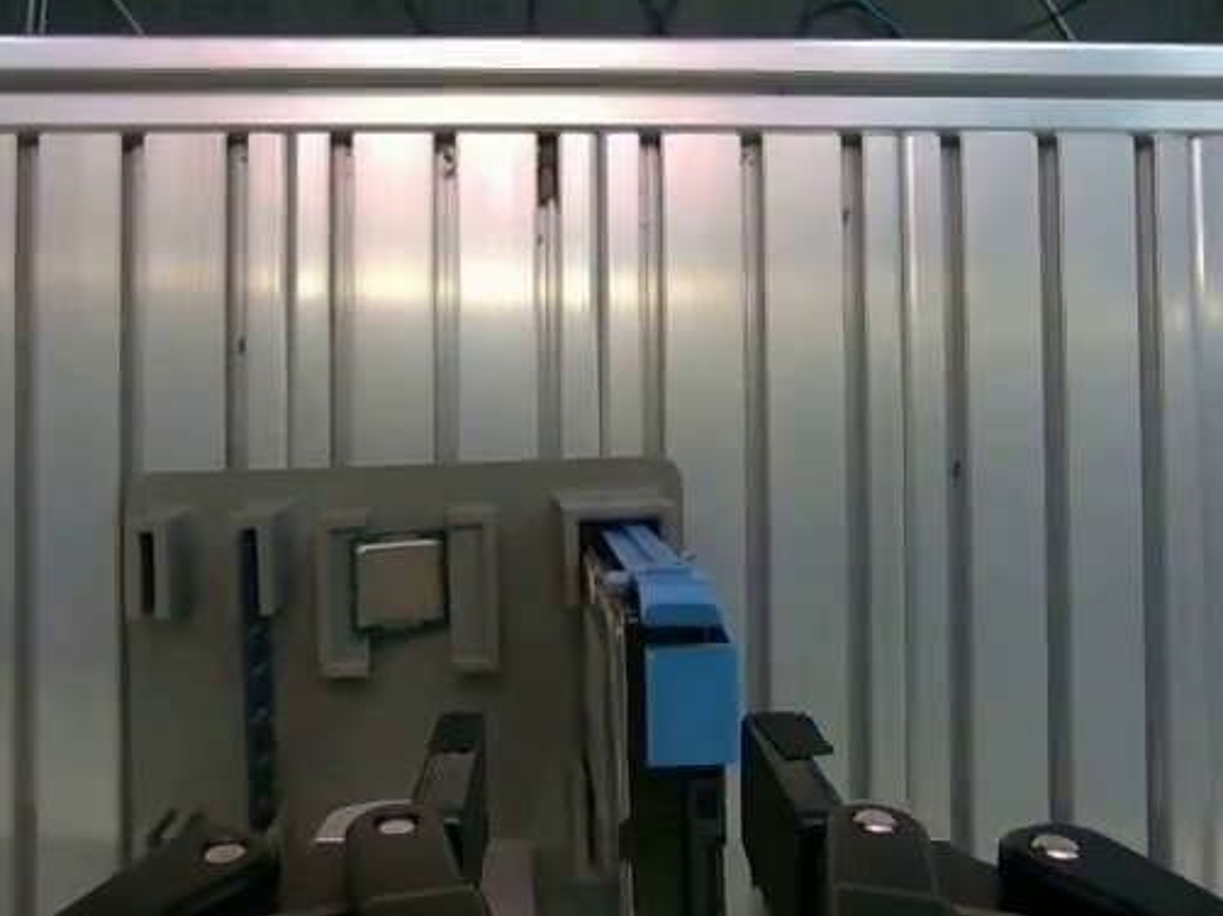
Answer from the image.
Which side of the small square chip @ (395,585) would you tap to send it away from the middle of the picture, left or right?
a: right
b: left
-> a
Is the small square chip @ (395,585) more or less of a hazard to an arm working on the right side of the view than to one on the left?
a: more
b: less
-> b
